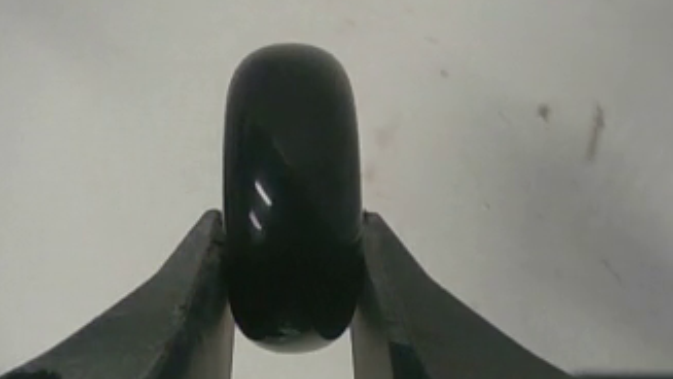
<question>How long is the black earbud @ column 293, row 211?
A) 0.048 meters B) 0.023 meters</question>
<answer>A) 0.048 meters</answer>
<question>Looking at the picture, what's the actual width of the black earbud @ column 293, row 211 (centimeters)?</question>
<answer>2.1 centimeters</answer>
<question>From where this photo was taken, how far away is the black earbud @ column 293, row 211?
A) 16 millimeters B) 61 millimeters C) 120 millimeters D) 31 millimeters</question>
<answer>C) 120 millimeters</answer>
